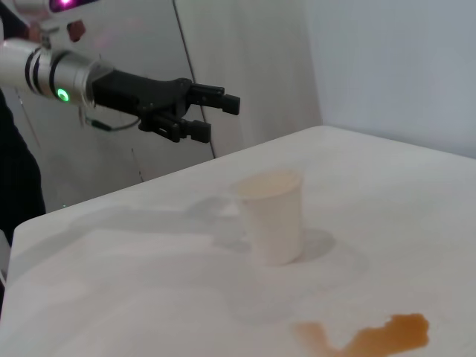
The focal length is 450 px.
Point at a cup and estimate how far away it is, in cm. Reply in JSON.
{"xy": [272, 218], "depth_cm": 41.8}
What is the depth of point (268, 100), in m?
1.288
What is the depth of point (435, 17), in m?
0.574
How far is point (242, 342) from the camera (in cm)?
35.2
